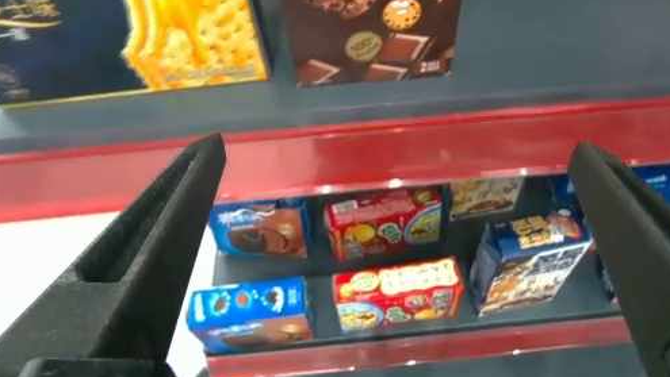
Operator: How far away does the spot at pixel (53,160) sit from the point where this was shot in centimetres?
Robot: Roughly 25.7 cm
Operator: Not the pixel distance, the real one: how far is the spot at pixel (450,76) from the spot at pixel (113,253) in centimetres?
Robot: Roughly 22.8 cm
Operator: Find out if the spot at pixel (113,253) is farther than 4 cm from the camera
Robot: Yes
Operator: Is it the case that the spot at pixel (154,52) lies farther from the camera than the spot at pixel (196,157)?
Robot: Yes
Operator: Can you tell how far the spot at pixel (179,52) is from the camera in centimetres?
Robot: Roughly 25.4 cm
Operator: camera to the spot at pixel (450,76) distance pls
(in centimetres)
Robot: Roughly 26.7 cm
